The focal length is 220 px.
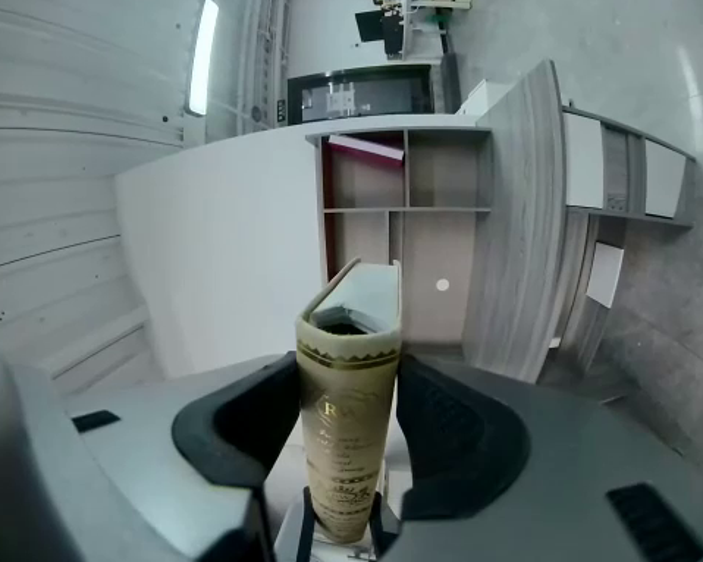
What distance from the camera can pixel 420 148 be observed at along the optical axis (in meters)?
0.689

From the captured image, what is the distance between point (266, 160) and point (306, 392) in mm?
947

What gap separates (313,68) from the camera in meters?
2.742

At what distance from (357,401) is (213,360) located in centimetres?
155.2

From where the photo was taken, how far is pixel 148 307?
50.03 inches

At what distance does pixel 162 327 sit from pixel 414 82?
447.3 cm

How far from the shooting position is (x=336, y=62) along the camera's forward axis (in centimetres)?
265.8

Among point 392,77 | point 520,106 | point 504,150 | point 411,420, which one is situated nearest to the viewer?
point 411,420

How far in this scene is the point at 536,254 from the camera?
0.401 metres

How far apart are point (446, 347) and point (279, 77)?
427.2cm

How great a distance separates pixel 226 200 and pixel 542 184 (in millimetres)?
1125

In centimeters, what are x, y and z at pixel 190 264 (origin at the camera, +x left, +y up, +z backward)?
(88.1, 6.5, -105.2)

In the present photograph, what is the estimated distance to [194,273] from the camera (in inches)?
41.91

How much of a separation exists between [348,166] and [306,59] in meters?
3.988

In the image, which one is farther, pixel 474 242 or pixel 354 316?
pixel 474 242

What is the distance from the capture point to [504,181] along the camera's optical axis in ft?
1.664

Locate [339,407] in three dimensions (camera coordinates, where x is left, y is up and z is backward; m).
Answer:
(0.005, -0.054, -0.091)

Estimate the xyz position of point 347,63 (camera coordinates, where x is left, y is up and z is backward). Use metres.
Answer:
(0.058, 3.582, -2.649)

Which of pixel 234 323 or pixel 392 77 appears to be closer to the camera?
pixel 234 323

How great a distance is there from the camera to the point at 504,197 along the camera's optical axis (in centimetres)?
52.0

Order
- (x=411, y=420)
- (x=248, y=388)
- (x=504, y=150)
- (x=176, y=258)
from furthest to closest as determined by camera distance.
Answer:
(x=176, y=258) → (x=504, y=150) → (x=411, y=420) → (x=248, y=388)

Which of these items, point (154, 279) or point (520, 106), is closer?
point (520, 106)

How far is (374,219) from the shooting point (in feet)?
2.652
